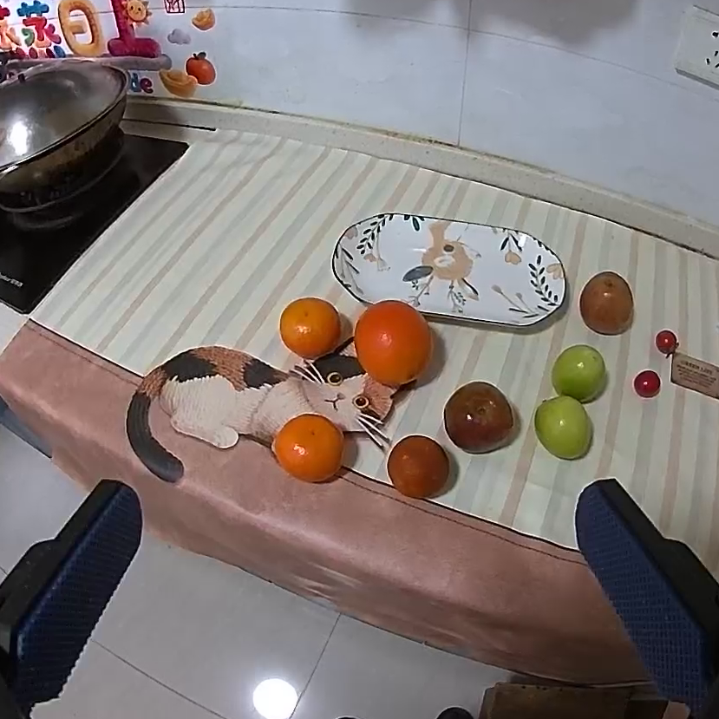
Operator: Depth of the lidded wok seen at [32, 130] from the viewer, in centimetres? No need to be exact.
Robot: ~61 cm
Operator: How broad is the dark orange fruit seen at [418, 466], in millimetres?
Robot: ~61 mm
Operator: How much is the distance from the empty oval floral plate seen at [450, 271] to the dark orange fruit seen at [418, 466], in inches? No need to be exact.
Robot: ~11 in
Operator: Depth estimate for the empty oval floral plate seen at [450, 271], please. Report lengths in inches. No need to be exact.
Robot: ~25 in
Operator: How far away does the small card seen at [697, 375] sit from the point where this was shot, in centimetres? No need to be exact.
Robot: ~54 cm
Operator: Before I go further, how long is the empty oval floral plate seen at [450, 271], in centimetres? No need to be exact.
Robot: ~29 cm
